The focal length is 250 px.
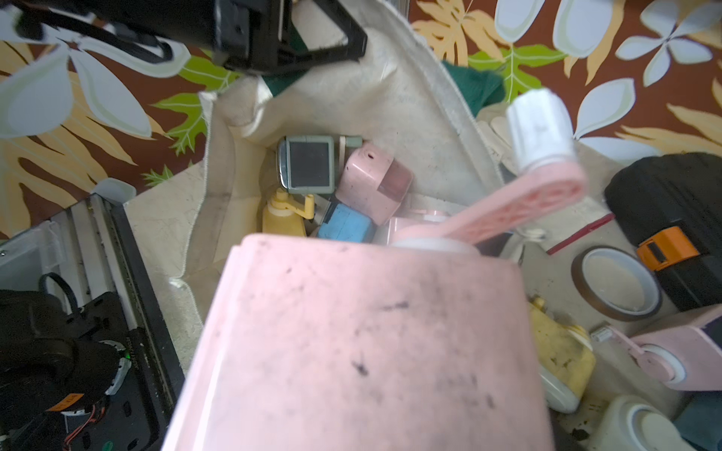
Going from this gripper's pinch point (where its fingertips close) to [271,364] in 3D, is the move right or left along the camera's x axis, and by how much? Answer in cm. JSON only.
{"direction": "left", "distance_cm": 1.8}

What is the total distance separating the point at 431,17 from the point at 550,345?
25.38 inches

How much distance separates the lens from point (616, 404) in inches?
8.51

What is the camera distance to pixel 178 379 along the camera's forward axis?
1.010 feet

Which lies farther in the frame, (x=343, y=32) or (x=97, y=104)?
(x=97, y=104)

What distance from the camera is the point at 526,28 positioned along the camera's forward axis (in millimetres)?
455

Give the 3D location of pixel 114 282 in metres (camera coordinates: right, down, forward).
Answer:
(-0.354, 0.078, 0.365)

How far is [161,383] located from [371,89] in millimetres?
390

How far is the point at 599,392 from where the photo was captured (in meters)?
0.275

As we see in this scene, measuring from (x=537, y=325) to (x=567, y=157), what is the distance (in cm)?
27.1

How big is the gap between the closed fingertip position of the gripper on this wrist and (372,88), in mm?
201

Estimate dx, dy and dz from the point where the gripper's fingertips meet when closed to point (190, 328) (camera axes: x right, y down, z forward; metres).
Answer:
(-0.219, 0.075, 0.232)

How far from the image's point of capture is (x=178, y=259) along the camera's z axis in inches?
14.93

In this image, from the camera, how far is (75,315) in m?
0.324

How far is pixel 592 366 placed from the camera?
25.6cm

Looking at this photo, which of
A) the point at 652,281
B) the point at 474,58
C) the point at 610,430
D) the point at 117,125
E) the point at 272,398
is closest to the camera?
the point at 272,398

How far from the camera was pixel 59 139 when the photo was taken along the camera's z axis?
1.226ft

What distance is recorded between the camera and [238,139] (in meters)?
0.198

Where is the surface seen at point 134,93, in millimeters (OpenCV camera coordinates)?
(-354, -193, 398)

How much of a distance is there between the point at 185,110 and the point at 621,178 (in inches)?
28.21

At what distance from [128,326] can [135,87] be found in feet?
1.094

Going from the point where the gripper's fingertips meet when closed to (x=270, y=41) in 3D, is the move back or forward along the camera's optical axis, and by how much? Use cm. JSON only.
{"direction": "forward", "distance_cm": 4.5}

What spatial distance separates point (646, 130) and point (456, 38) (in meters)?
0.378

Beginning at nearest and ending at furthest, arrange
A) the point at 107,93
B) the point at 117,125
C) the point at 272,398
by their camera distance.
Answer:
the point at 272,398 → the point at 107,93 → the point at 117,125

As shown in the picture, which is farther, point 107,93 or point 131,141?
point 131,141

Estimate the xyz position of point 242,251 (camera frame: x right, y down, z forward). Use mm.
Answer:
(-30, 6, 64)
